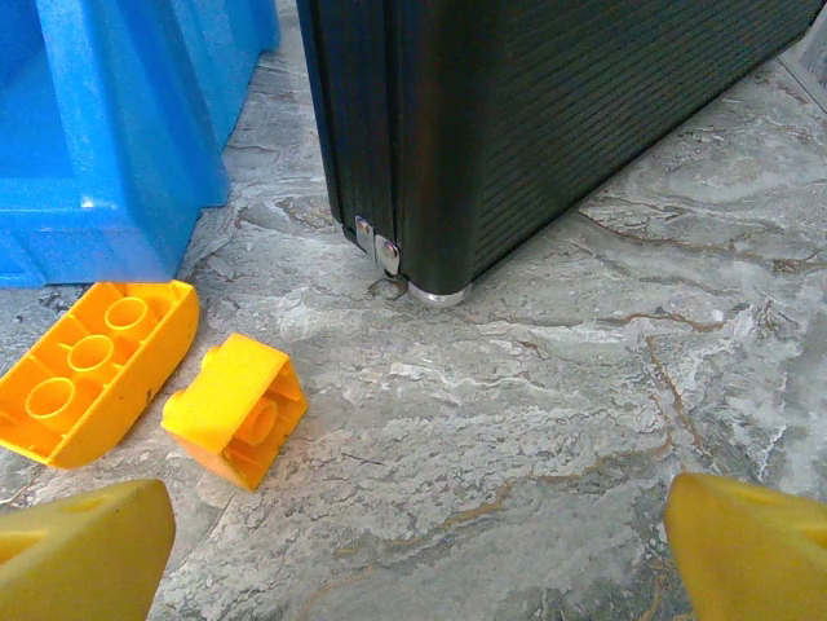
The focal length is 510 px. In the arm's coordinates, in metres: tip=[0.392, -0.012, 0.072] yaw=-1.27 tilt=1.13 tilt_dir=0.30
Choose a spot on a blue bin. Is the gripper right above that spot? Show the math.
Blue bin: pixel (122, 91)
Spot straight below the gripper: (419, 570)
Error right in the picture ~ -0.084 m
Error up in the picture ~ 0.110 m
Picture right, in the arm's axes = (cos(yaw), sin(yaw)) = (cos(-1.27), sin(-1.27)) = (0.296, -0.955)
Picture up, in the arm's axes = (-sin(yaw), cos(yaw)) = (0.955, 0.296)
Move = error right * picture right + error up * picture up = -0.084 * (0.296, -0.955) + 0.110 * (0.955, 0.296) = (0.080, 0.113) m
New position = tip + move = (0.392, -0.012) + (0.080, 0.113) = (0.472, 0.101) m
Length of the move = sqrt(0.080**2 + 0.113**2) = 0.138 m
Lined up (within 0.02 m)? 0.138 >= 0.02, so no
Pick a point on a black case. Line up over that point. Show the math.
Black case: pixel (472, 117)
Spot straight below the gripper: (419, 570)
Error right in the picture ~ 0.014 m
Error up in the picture ~ 0.082 m
Picture right, in the arm's axes = (cos(yaw), sin(yaw)) = (cos(-1.27), sin(-1.27)) = (0.296, -0.955)
Picture up, in the arm's axes = (-sin(yaw), cos(yaw)) = (0.955, 0.296)
Move = error right * picture right + error up * picture up = 0.014 * (0.296, -0.955) + 0.082 * (0.955, 0.296) = (0.082, 0.011) m
New position = tip + move = (0.392, -0.012) + (0.082, 0.011) = (0.474, -0.001) m
Length of the move = sqrt(0.082**2 + 0.011**2) = 0.083 m
Lined up already (within 0.02 m)? 0.083 >= 0.02, so no
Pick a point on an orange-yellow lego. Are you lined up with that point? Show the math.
Orange-yellow lego: pixel (234, 417)
Spot straight below the gripper: (419, 570)
Error right in the picture ~ -0.046 m
Error up in the picture ~ 0.029 m
Picture right, in the arm's axes = (cos(yaw), sin(yaw)) = (cos(-1.27), sin(-1.27)) = (0.296, -0.955)
Picture up, in the arm's axes = (-sin(yaw), cos(yaw)) = (0.955, 0.296)
Move = error right * picture right + error up * picture up = -0.046 * (0.296, -0.955) + 0.029 * (0.955, 0.296) = (0.014, 0.053) m
New position = tip + move = (0.392, -0.012) + (0.014, 0.053) = (0.406, 0.041) m
Length of the move = sqrt(0.014**2 + 0.053**2) = 0.055 m
Lined up (within 0.02 m)? 0.055 >= 0.02, so no
